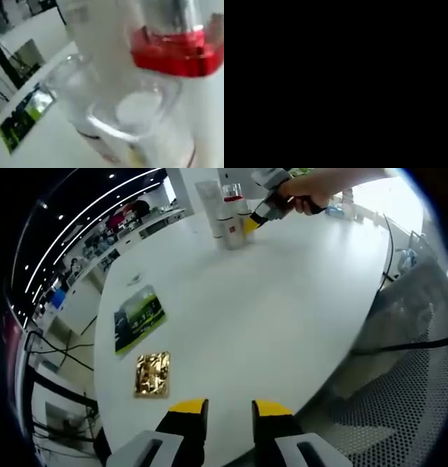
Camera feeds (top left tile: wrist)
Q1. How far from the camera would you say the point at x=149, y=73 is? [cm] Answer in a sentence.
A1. The distance from the camera to the point at x=149, y=73 is 7.0 cm.

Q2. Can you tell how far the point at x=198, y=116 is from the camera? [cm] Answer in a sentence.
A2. From the lens, the point at x=198, y=116 is about 6.9 cm away.

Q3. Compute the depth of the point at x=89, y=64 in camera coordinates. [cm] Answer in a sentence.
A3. The z-distance from the camera to the point at x=89, y=64 is 10.0 cm.

